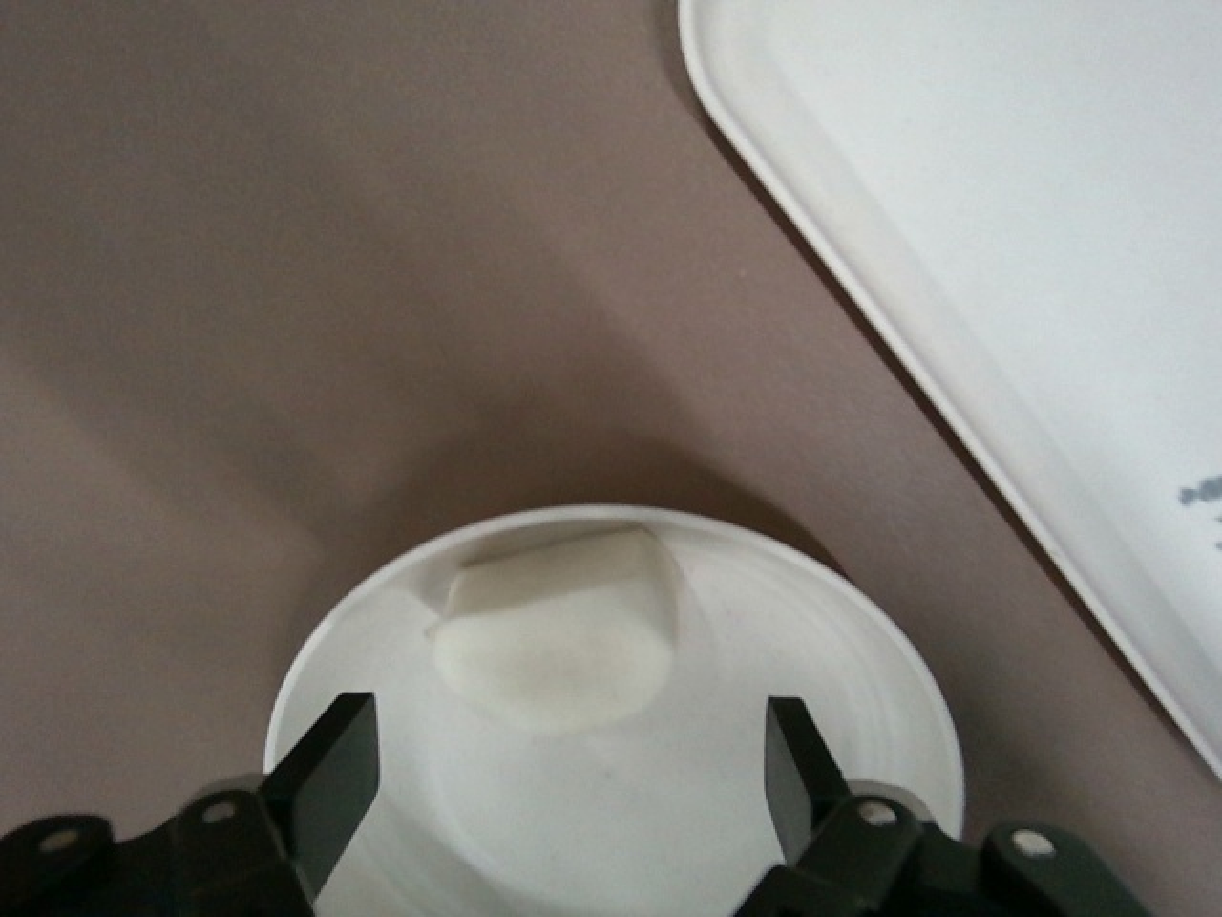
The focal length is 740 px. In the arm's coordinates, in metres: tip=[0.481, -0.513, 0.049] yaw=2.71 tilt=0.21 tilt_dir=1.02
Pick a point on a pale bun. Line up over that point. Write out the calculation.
Pale bun: at (558, 633)
Spot straight below the gripper: (582, 655)
Offset right in the image ~ -0.006 m
Offset up in the image ~ 0.007 m
Image right, in the arm's axes = (cos(yaw), sin(yaw)) = (cos(2.71), sin(2.71)) = (-0.908, 0.418)
Image up, in the arm's axes = (-sin(yaw), cos(yaw)) = (-0.418, -0.908)
Move = offset right * image right + offset up * image up = -0.006 * (-0.908, 0.418) + 0.007 * (-0.418, -0.908) = (0.003, -0.009) m
Goal = tip + move = (0.481, -0.513) + (0.003, -0.009) = (0.484, -0.522) m
Distance to move = sqrt(0.003**2 + (-0.009)**2) = 0.009 m
Lined up to begin with (within 0.02 m)? 0.009 < 0.02, so yes
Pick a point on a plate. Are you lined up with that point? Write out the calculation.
Plate: at (632, 822)
Spot straight below the gripper: (582, 655)
Offset right in the image ~ 0.012 m
Offset up in the image ~ -0.072 m
Image right, in the arm's axes = (cos(yaw), sin(yaw)) = (cos(2.71), sin(2.71)) = (-0.908, 0.418)
Image up, in the arm's axes = (-sin(yaw), cos(yaw)) = (-0.418, -0.908)
Move = offset right * image right + offset up * image up = 0.012 * (-0.908, 0.418) + (-0.072) * (-0.418, -0.908) = (0.019, 0.070) m
Goal = tip + move = (0.481, -0.513) + (0.019, 0.070) = (0.500, -0.443) m
Distance to move = sqrt(0.019**2 + 0.070**2) = 0.073 m
Lined up (within 0.02 m)? 0.073 >= 0.02, so no
